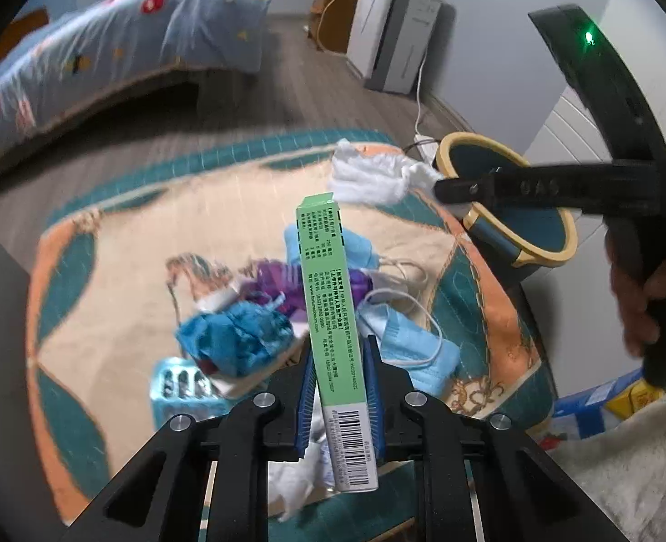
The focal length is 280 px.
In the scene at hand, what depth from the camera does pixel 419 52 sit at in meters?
0.885

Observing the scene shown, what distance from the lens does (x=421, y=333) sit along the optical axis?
191 millimetres

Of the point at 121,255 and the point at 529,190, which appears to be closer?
the point at 529,190

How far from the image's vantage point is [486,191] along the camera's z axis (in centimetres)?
12.1

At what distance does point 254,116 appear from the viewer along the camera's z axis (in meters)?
0.789

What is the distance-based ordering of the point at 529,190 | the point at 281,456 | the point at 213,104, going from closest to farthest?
the point at 281,456 → the point at 529,190 → the point at 213,104

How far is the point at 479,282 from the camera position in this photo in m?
0.256

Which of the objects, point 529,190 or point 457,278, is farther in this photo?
point 457,278

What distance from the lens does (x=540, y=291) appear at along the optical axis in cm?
51.3

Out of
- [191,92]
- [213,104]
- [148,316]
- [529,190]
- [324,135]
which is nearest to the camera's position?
[529,190]

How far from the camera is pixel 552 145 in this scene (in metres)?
0.422

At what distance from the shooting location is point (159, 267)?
228 mm

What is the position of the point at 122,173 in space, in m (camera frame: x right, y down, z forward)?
(-0.600, -0.279, 0.593)

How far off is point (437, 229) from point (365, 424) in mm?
240

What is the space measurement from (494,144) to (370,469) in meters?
0.510

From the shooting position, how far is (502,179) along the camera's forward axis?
10.5 cm

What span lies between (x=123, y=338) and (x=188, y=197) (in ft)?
0.526

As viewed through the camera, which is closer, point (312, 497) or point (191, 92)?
point (312, 497)

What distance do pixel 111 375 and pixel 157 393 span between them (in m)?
0.057

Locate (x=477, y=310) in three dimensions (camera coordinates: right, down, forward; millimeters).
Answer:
(137, 37, 239)

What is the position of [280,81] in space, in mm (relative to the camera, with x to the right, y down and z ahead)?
(-230, -802, 975)

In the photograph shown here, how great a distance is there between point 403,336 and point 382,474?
105mm

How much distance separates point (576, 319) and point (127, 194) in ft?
2.559
